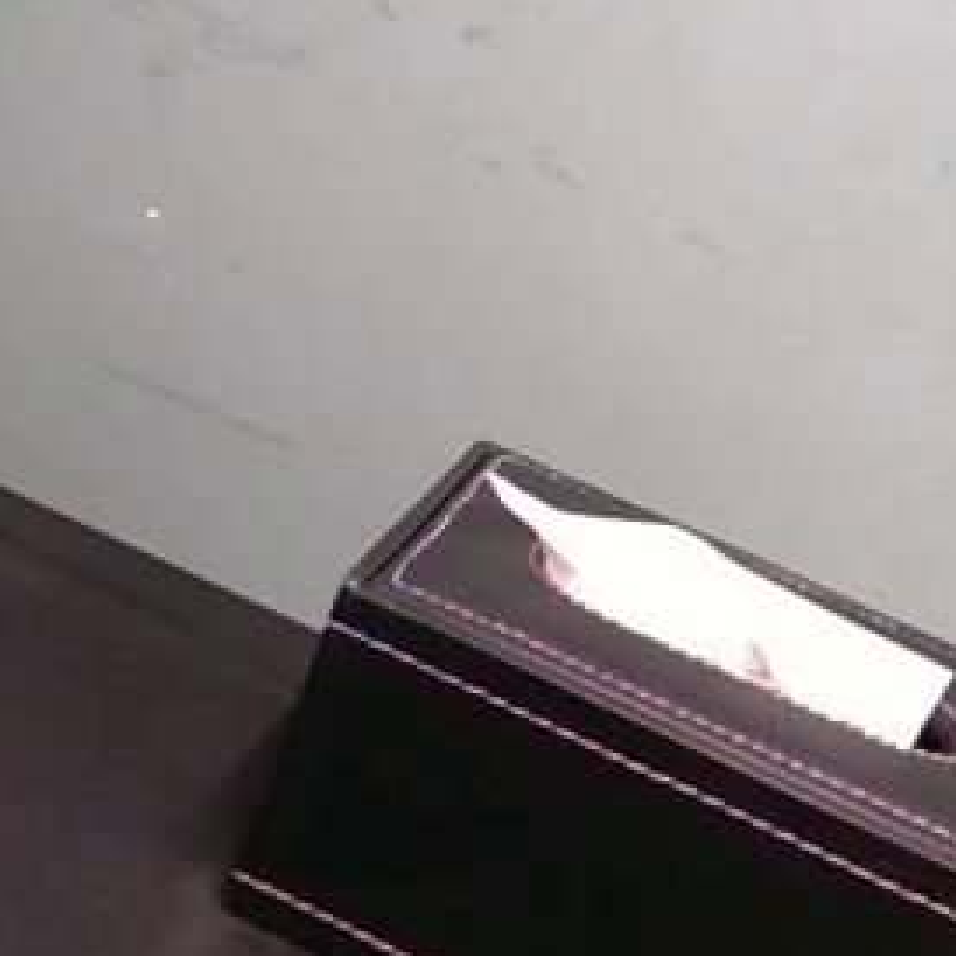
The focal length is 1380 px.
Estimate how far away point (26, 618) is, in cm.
42.3
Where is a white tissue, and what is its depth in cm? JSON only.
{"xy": [649, 579], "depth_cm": 33.8}
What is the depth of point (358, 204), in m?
0.68
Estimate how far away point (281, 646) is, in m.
0.46
